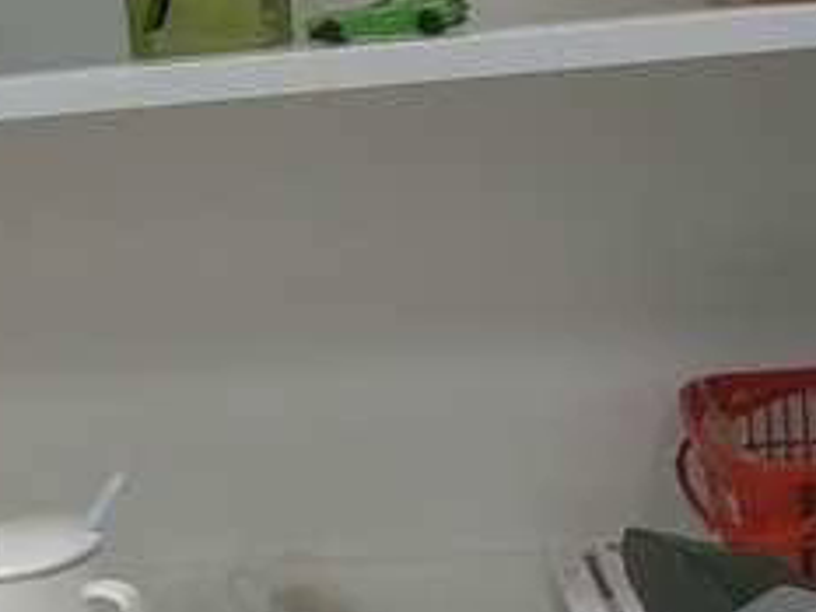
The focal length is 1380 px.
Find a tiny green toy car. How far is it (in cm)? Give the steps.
Location: (411, 12)
Endpoints: (312, 21), (469, 7)
Size in the image = sqrt((469 - 312)^2 + (21 - 7)^2) = 158 px
Physical size ≈ 3.1 cm
Depth = focal length * physical size / size in the image = 1380 * 3.1 / 158 = 27.1 cm
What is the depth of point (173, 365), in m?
0.360
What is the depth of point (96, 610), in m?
0.286
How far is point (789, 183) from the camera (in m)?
0.330
